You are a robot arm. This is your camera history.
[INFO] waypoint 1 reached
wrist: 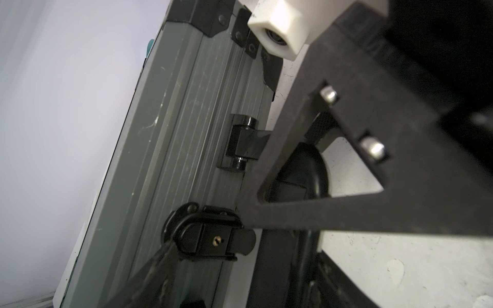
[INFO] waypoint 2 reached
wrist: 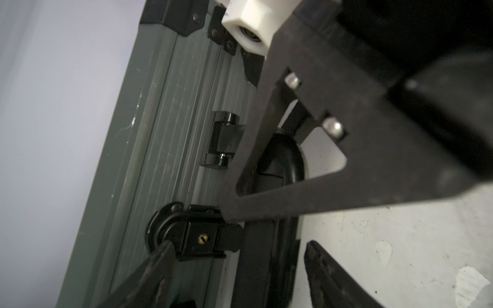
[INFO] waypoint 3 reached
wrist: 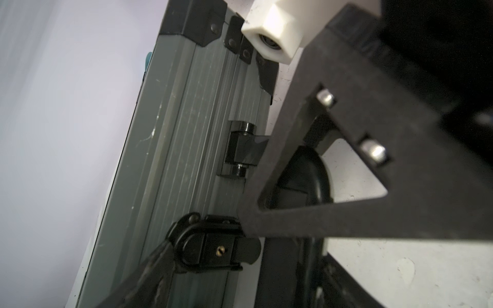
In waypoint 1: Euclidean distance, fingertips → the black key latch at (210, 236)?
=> It measures 23 mm.
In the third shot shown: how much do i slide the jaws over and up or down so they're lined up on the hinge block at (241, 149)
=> 1 mm left and 39 mm up.
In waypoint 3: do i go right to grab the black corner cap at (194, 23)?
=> no
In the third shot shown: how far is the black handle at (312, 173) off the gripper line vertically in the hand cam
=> I'd say 46 mm up.
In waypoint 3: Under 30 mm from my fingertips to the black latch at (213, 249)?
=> yes
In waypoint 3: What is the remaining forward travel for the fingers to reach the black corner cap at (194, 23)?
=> Close to 64 mm.
